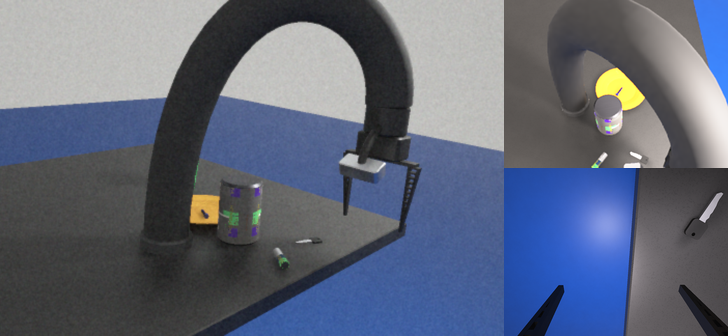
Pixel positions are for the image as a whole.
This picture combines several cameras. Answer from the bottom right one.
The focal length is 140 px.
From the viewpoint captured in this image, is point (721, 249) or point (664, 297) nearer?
point (721, 249)

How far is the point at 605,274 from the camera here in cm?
87.3

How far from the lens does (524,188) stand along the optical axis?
687 millimetres

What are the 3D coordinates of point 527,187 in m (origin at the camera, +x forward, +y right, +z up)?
(0.685, -0.442, 0.322)

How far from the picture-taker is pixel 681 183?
0.137m

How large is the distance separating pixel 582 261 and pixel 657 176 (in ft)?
2.489

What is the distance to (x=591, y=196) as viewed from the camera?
704mm

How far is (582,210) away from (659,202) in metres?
0.649

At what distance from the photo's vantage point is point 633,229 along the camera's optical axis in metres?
0.158

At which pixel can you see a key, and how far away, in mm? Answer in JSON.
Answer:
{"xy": [700, 222], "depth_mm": 147}

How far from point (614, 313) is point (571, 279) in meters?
0.403

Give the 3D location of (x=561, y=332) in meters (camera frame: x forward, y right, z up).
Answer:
(1.056, -0.419, -0.618)

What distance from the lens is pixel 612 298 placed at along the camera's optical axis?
0.944m

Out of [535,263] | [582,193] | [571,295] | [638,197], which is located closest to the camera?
[638,197]

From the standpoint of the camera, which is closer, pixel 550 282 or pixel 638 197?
pixel 638 197

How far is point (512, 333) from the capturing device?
3.450 ft

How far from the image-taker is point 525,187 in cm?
68.6

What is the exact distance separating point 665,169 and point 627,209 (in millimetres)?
616
